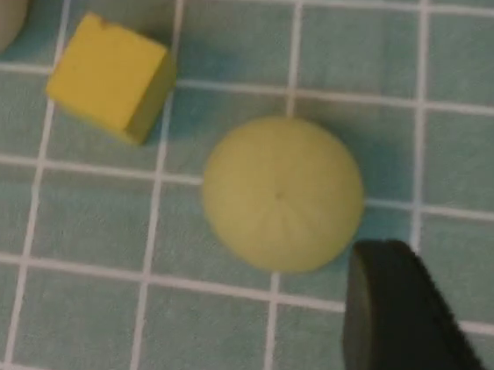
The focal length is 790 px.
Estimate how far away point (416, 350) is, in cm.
8.4
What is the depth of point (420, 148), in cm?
29.7
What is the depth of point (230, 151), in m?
0.278
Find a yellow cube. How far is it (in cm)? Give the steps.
Pixel: (112, 79)
Opposite edges: (64, 53), (163, 102)
Size in pixels = sqrt((163 - 64)^2 + (102 - 53)^2) = 110 px
Actual size ≈ 4.3 cm
Depth = focal length * actual size / size in pixels = 790 * 4.3 / 110 = 30.9 cm
